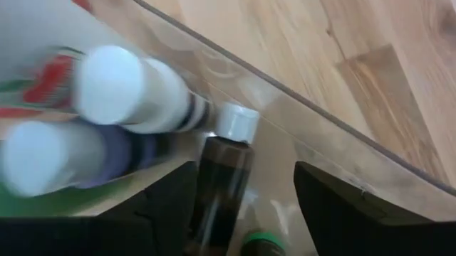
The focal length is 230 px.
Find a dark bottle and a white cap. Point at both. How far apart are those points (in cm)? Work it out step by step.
Dark bottle: at (226, 156), depth ≈ 13.5 cm
White cap: at (238, 118), depth ≈ 14.6 cm
Gap in the image plane ≈ 2.4 cm
Depth gap = 14.6 − 13.5 = 1.1 cm
Straight-line distance = √(gap in the image plane² + depth gap²) = √(2.4² + 1.1²) = 2.6 cm
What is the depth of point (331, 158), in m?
0.165
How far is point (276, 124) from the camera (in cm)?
17.1
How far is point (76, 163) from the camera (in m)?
0.093
